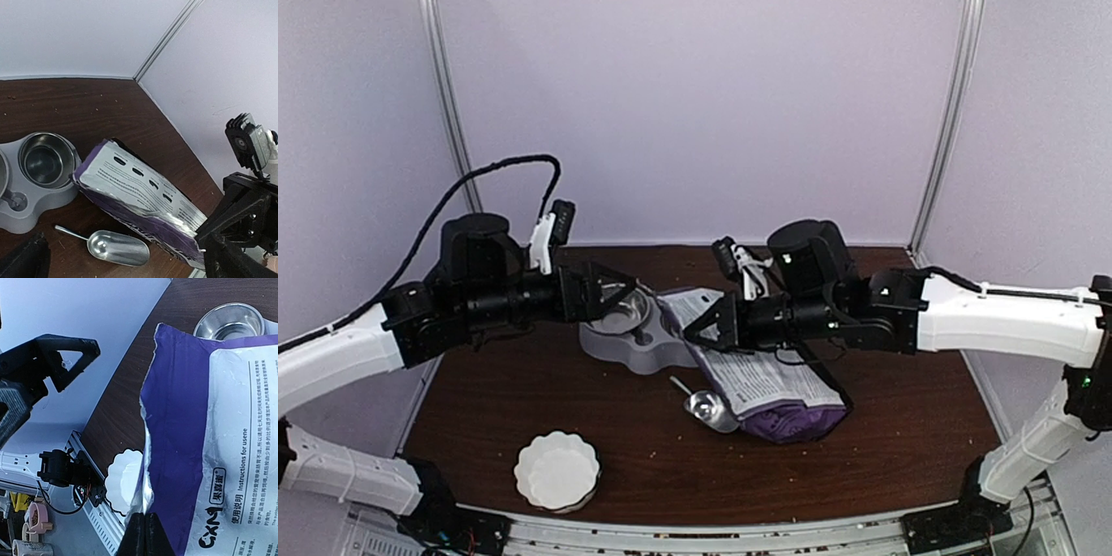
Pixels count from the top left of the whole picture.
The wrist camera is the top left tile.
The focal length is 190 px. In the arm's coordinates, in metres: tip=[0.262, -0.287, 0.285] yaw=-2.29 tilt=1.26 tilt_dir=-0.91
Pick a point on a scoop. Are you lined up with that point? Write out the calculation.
Scoop: pixel (111, 248)
Spot straight below the gripper: (45, 274)
Error right in the image ~ 0.103 m
Error up in the image ~ 0.065 m
Image right, in the arm's axes = (cos(yaw), sin(yaw)) = (cos(-2.29), sin(-2.29)) = (-0.659, -0.752)
Image up, in the arm's axes = (-sin(yaw), cos(yaw)) = (0.752, -0.659)
Move = error right * image right + error up * image up = 0.103 * (-0.659, -0.752) + 0.065 * (0.752, -0.659) = (-0.019, -0.120) m
New position = tip + move = (0.262, -0.287) + (-0.019, -0.120) = (0.243, -0.407) m
Length of the move = sqrt((-0.019)**2 + (-0.120)**2) = 0.121 m
Lined up (within 0.02 m)? 0.121 >= 0.02, so no
